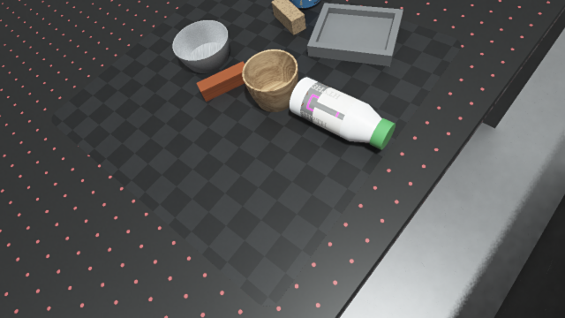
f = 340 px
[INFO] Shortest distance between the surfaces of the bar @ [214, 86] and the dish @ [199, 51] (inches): 0.8
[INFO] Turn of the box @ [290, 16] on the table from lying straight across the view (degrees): 59
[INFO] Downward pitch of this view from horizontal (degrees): 59
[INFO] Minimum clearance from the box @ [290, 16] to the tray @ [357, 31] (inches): 0.7
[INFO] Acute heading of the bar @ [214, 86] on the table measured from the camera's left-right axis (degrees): 26
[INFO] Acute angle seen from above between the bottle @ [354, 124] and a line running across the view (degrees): 37
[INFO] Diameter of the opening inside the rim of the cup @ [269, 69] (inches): 2.4
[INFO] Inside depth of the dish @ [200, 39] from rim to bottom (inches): 1.2
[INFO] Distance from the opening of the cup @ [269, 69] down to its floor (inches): 1.8
